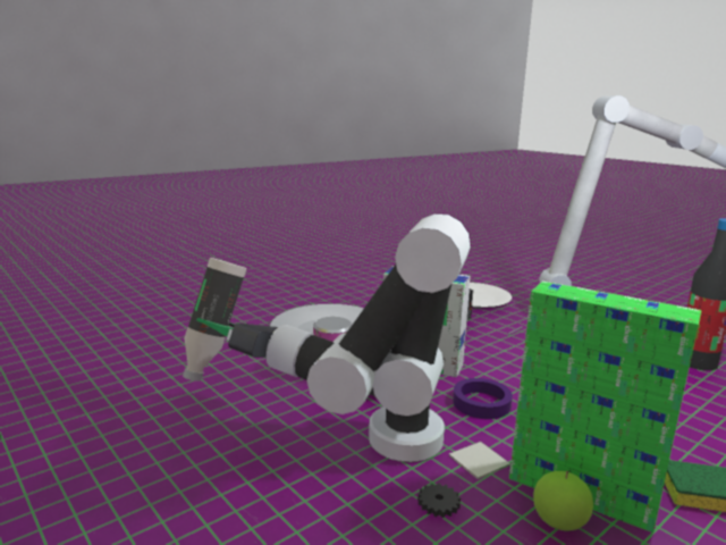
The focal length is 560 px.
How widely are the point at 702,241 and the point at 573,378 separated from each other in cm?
186.1

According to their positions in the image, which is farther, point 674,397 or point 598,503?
point 598,503

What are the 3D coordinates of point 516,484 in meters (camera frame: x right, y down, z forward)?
(0.215, 0.296, 0.791)

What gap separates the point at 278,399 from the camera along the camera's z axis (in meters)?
0.997

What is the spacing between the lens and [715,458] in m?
0.859

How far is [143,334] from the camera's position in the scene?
1.249 metres

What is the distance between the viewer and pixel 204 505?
2.413 feet

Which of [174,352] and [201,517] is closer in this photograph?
[201,517]

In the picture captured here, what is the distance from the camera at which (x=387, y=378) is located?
0.809 metres

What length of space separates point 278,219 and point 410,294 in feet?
5.673

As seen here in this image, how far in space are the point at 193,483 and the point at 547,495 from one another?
46.8 cm

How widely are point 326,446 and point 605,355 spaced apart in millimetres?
427

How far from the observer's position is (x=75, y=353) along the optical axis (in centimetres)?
115.1

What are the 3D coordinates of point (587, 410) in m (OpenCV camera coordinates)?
(0.283, 0.174, 0.715)

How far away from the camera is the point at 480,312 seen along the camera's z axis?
1.421 m

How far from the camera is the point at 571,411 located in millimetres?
727

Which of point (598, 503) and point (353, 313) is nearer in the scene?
point (598, 503)
